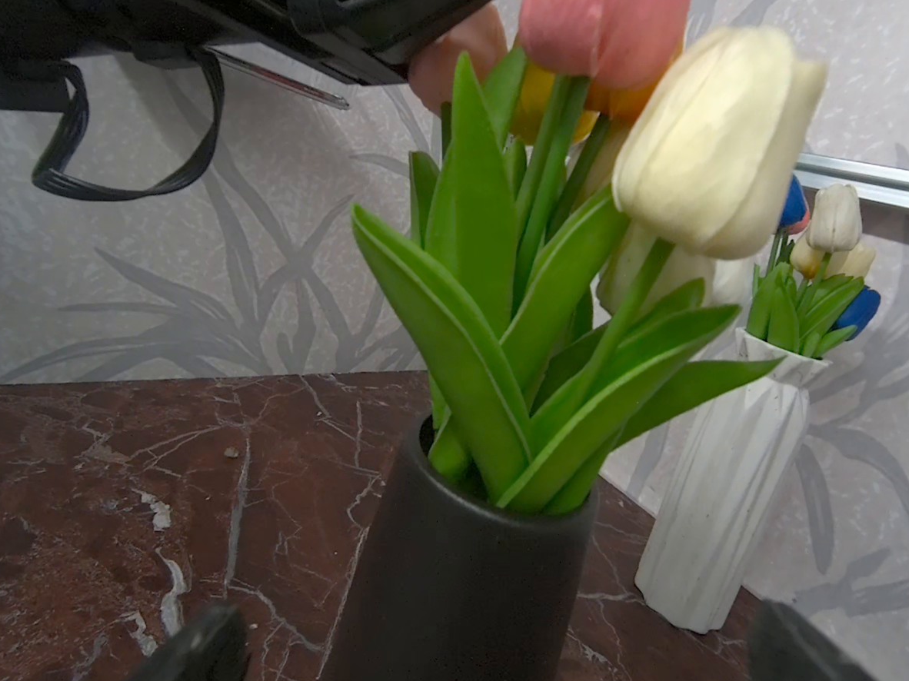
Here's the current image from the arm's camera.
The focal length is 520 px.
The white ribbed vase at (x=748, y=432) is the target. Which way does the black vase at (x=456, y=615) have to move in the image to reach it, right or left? right
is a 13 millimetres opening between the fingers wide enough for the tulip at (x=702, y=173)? no
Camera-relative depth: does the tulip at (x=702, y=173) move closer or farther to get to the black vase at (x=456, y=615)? farther
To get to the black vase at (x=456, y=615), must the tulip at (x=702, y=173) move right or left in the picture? left
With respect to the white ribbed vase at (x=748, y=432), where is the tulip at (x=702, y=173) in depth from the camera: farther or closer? closer
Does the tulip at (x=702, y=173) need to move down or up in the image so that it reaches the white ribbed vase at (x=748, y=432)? down
